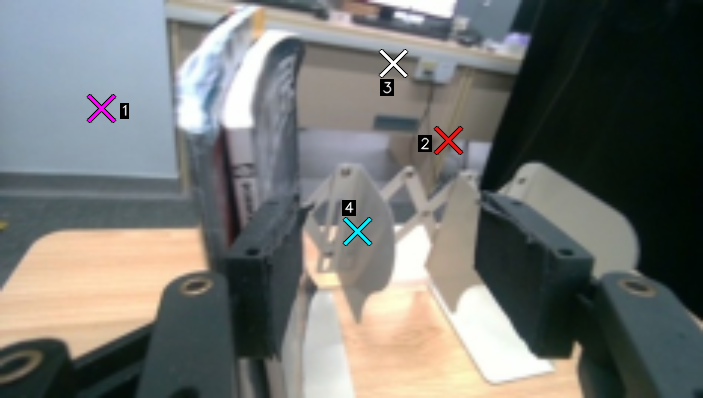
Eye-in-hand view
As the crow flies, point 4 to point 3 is 1.31 m.
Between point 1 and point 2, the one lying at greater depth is point 2.
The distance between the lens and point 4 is 0.35 m.
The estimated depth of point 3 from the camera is 1.50 m.
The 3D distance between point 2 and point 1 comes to 1.47 m.
